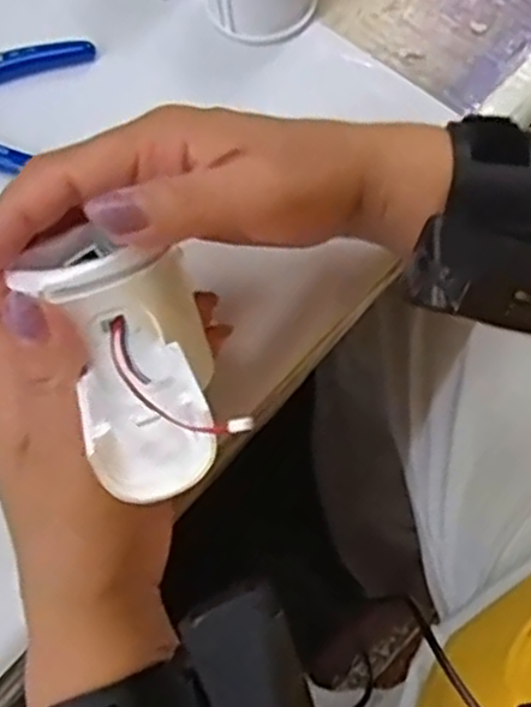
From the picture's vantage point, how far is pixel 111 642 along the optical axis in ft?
0.933

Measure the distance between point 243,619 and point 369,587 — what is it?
529mm

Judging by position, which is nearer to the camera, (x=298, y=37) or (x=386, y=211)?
(x=386, y=211)

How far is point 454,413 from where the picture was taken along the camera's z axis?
0.486 meters

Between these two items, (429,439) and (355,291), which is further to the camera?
(429,439)

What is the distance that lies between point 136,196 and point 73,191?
3.2cm

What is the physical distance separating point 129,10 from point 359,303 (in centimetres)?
20.2

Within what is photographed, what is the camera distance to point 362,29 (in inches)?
16.29

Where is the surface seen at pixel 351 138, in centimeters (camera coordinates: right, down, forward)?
(3.1, -7.7, 29.1)

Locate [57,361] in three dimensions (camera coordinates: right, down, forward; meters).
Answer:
(-0.066, 0.002, 0.269)

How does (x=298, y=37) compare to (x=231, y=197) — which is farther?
(x=298, y=37)

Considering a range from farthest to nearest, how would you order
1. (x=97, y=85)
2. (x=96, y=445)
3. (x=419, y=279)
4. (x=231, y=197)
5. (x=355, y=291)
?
1. (x=97, y=85)
2. (x=355, y=291)
3. (x=419, y=279)
4. (x=231, y=197)
5. (x=96, y=445)

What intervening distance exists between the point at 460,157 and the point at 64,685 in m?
0.230

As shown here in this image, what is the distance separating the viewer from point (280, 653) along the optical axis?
29.0 centimetres

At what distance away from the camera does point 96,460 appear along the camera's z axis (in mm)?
229

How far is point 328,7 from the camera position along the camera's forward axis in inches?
16.45

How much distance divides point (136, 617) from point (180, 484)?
0.275ft

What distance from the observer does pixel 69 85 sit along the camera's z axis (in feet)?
1.371

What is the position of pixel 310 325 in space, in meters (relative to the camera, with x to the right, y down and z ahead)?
(0.020, -0.013, 0.375)

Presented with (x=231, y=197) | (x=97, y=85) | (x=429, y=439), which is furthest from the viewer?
(x=429, y=439)

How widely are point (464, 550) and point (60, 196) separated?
0.355 meters

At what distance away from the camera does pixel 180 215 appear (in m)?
0.253

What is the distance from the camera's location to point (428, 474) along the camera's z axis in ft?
1.711
